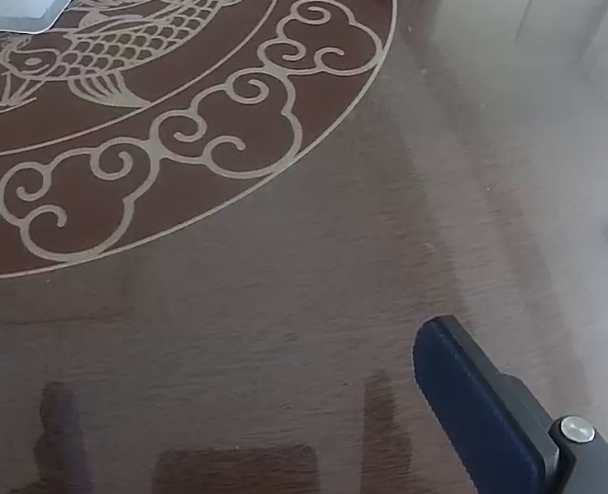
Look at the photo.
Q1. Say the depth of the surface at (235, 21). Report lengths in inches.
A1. roughly 8.4 inches

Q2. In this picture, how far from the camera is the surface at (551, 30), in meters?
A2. roughly 0.237 meters

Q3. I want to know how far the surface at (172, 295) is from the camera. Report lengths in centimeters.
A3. roughly 15.2 centimeters

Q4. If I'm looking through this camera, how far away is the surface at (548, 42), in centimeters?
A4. roughly 23.1 centimeters

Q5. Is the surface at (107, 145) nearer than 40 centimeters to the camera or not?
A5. yes

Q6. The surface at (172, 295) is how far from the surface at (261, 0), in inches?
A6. roughly 5.9 inches

